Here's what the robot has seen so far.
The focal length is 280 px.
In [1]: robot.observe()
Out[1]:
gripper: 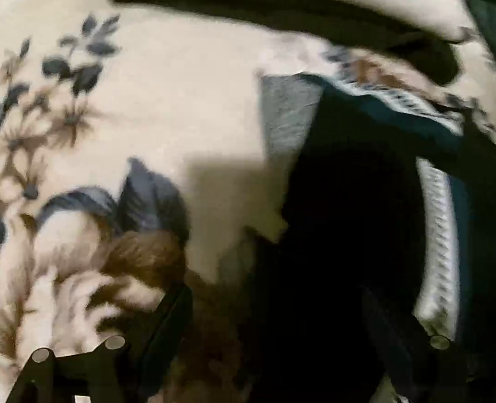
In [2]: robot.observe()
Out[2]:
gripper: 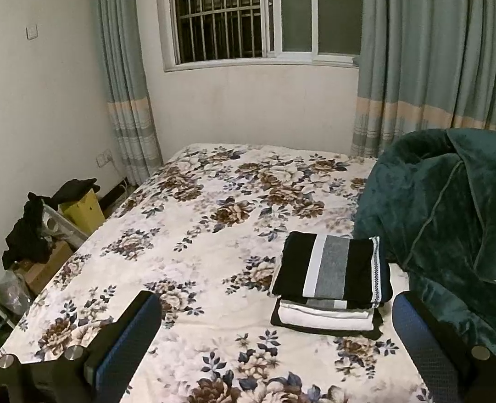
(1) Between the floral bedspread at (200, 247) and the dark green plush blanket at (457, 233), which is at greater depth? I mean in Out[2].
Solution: The floral bedspread.
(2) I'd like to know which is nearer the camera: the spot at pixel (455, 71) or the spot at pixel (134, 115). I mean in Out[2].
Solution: The spot at pixel (455, 71).
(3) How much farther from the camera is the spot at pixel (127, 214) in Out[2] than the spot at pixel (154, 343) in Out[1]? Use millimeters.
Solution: 1171 mm.
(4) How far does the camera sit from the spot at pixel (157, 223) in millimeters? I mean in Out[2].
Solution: 1162 mm.
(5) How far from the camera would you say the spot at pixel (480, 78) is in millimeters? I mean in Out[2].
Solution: 1029 mm.
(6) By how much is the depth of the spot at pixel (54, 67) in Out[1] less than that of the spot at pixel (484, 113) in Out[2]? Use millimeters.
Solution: 952 mm.
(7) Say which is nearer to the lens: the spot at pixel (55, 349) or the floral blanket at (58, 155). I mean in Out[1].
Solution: The spot at pixel (55, 349).
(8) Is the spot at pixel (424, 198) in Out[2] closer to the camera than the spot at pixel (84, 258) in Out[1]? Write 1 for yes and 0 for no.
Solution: 0
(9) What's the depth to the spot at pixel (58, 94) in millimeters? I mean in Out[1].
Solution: 147 mm.
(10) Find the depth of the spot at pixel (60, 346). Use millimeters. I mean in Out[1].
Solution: 107 mm.
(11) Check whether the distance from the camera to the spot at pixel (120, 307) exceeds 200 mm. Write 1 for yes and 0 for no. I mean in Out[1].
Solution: 0
